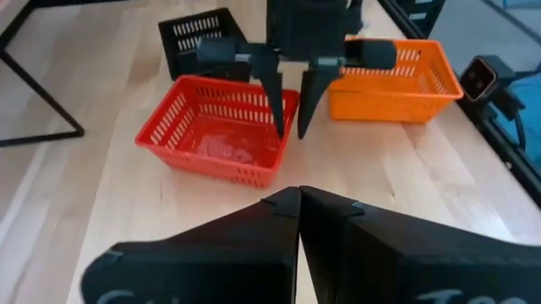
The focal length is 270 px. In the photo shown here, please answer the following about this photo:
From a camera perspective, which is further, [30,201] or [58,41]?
[58,41]

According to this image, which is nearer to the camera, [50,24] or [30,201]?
[30,201]

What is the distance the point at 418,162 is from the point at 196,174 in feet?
0.889

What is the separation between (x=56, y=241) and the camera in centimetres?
28.0

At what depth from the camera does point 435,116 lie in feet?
1.256

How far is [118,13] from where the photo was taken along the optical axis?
56.2 centimetres

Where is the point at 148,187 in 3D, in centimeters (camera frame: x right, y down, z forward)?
(-14.5, 3.7, 31.7)

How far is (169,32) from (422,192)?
41.5 cm

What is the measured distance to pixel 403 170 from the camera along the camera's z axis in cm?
32.7

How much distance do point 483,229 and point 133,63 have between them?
0.541 meters

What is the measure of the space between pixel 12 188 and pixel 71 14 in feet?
1.395

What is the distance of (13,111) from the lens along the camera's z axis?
15.54 inches

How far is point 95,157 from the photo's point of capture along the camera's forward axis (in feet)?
1.119

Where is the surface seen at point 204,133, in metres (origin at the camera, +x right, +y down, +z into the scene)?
(-0.090, -0.030, 0.362)

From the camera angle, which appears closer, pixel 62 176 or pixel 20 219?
pixel 20 219

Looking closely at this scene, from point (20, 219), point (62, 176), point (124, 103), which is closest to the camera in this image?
point (20, 219)

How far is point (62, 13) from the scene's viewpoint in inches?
22.26

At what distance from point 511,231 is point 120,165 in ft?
1.468

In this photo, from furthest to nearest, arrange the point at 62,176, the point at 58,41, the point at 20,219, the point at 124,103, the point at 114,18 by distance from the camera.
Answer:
the point at 114,18 → the point at 58,41 → the point at 124,103 → the point at 62,176 → the point at 20,219

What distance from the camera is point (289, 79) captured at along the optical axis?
425 mm

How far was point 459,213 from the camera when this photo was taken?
0.297 metres

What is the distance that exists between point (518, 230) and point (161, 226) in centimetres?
37.9

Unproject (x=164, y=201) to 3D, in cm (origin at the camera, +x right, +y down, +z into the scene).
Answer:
(-12.2, 5.2, 30.7)
